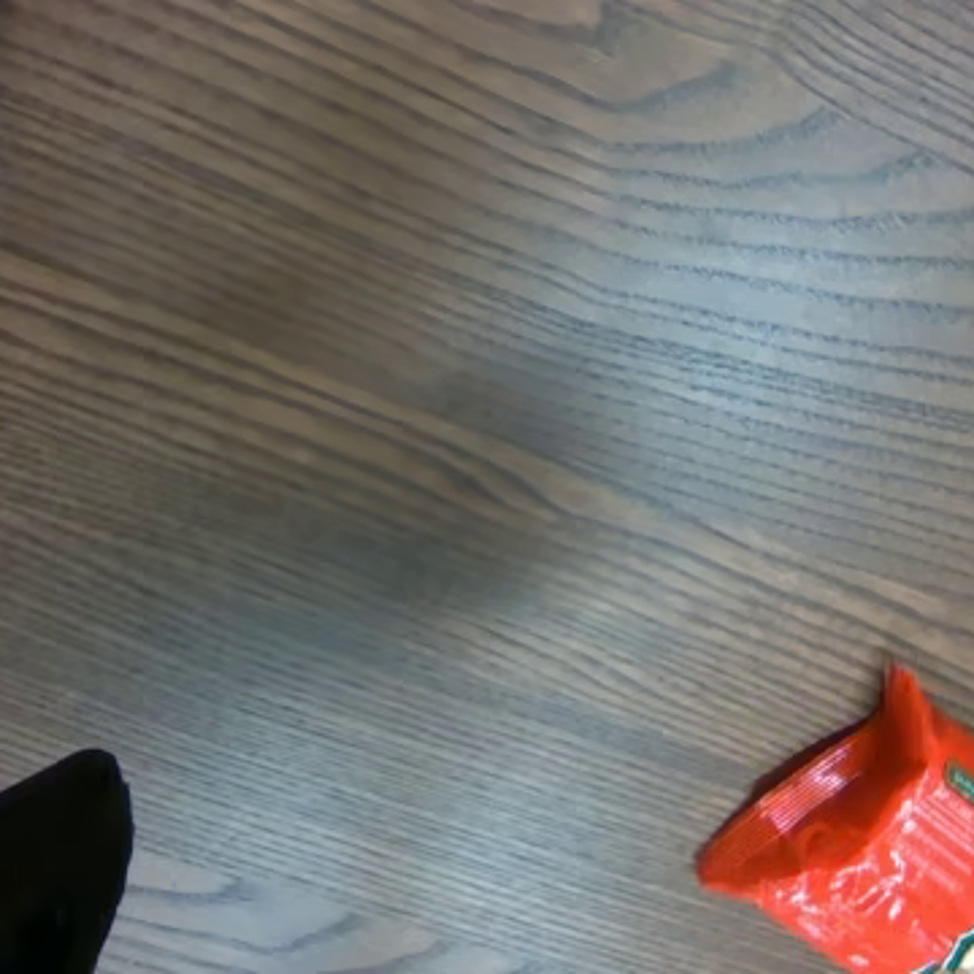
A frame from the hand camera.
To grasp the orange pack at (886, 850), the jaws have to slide right.
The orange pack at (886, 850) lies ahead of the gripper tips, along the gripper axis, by 12.1 centimeters.
